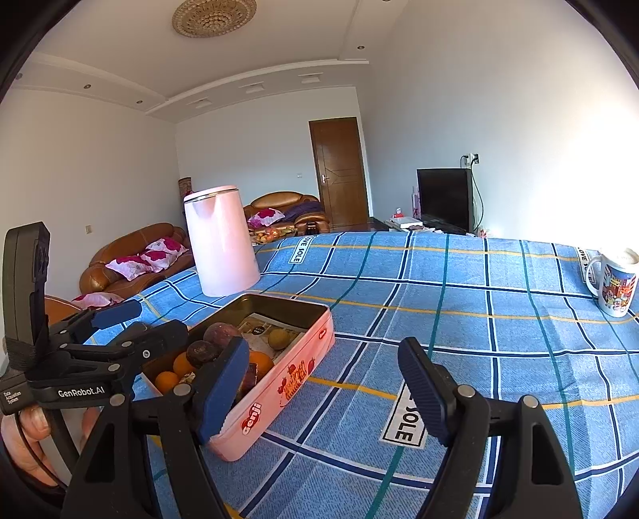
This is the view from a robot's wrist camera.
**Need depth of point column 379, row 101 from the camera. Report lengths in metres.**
About 2.763 m

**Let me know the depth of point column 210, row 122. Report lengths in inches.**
About 139.2 in

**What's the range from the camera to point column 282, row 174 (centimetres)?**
About 405.2 cm

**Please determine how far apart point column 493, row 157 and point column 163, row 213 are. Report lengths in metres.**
About 4.291 m

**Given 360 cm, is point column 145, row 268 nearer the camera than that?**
Yes

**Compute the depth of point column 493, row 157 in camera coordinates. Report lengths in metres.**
About 1.157 m

